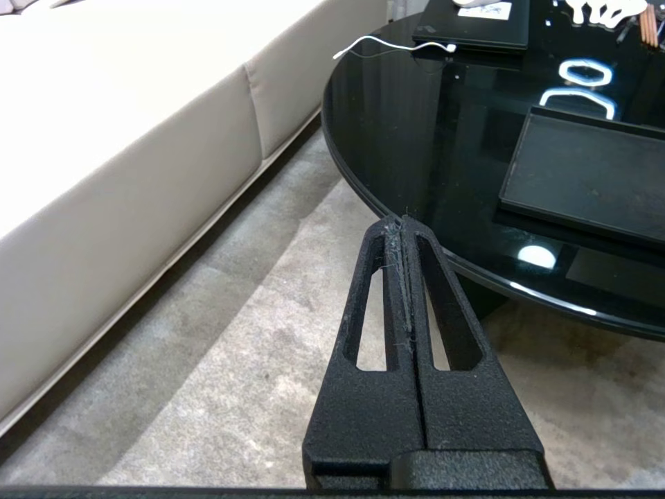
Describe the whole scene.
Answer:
A black gripper points forward over a mottled grey floor, with a long pale upholstered piece of furniture on the left. On the right is a glossy black table with a curved edge, holding a dark rectangular tray, a white cable and some other items near the back. Bright lights reflect in the tabletop.
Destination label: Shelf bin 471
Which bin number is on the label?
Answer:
The label says bin 471.
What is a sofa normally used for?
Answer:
A sofa is normally used for sitting or lounging on.
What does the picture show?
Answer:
It shows a closed black gripper in front of a shiny black table, beside a pale upholstered seat.
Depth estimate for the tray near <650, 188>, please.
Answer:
0.542 m
